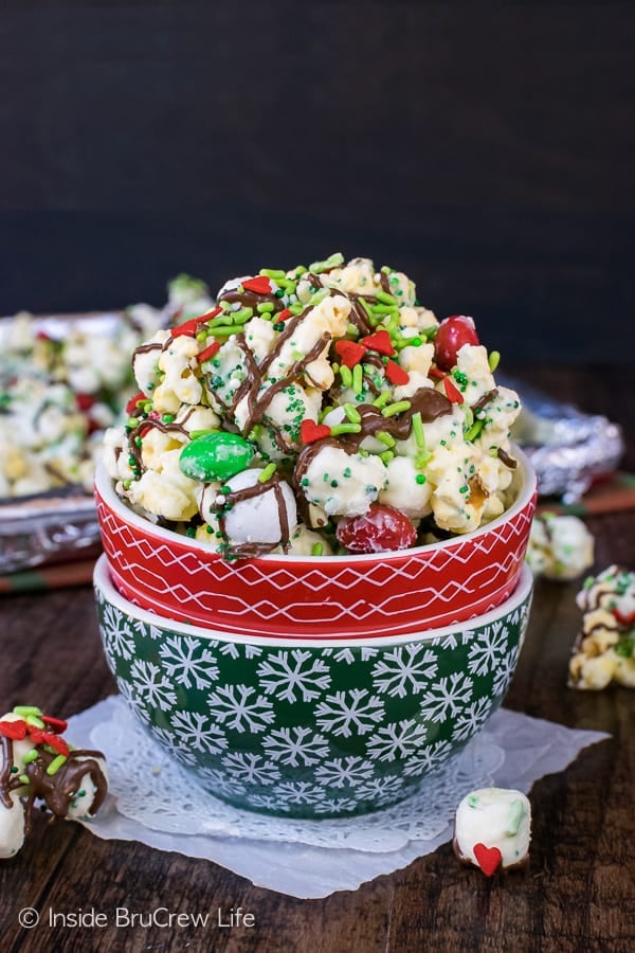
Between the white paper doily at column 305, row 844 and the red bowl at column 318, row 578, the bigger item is the white paper doily.
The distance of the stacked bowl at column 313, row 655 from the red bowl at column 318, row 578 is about 2 cm.
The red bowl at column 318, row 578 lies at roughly 52 cm from the camera.
